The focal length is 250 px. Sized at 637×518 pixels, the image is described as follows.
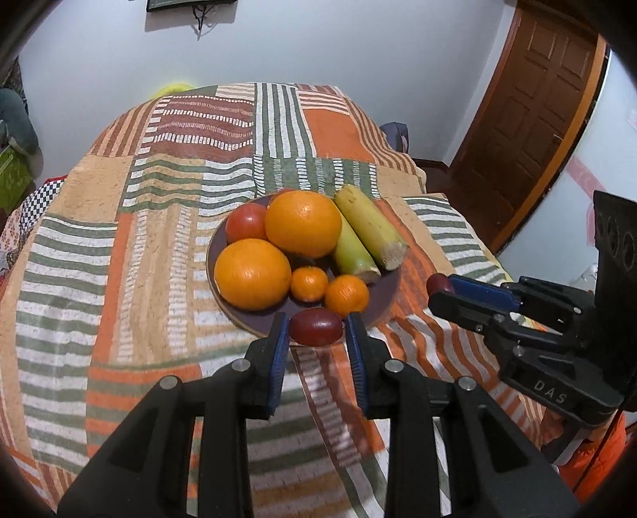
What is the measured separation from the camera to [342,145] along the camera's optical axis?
41.9 cm

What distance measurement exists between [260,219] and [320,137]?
0.892ft

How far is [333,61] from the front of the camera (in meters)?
0.983

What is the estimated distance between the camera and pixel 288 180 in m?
0.362

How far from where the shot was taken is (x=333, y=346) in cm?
18.8

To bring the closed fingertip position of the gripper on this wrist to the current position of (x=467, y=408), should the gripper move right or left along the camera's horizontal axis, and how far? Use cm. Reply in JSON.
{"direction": "right", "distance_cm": 4.4}

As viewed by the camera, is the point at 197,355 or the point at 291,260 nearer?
the point at 197,355

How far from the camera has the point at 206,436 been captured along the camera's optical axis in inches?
1.80

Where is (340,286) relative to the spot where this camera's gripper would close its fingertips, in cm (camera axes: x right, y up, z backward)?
(1.8, 1.1, -6.6)

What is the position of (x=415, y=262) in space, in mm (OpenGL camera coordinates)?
(114, -6, -274)

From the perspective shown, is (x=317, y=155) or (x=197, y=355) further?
(x=317, y=155)

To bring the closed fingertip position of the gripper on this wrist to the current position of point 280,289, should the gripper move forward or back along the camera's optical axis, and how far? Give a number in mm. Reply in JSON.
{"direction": "forward", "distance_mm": 62}

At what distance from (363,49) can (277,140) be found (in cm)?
113.9

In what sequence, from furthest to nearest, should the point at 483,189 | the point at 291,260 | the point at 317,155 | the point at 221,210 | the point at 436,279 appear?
the point at 483,189 > the point at 317,155 > the point at 221,210 > the point at 291,260 > the point at 436,279

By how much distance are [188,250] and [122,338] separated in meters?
0.116

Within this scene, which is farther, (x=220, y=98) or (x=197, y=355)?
(x=220, y=98)

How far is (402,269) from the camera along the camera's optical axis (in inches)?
10.39

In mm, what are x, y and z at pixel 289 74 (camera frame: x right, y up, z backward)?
(-151, 917, -974)

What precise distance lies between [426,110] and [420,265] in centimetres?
173.3

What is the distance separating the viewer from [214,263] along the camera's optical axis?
215mm

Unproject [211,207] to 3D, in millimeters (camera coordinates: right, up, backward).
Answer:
(-136, 62, -284)

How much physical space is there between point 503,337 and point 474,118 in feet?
7.259

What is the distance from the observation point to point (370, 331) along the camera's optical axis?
20.2cm

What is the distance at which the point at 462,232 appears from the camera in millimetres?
359

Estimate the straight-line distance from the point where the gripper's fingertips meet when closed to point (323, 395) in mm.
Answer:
80

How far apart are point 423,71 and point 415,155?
758 millimetres

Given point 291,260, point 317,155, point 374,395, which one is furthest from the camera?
point 317,155
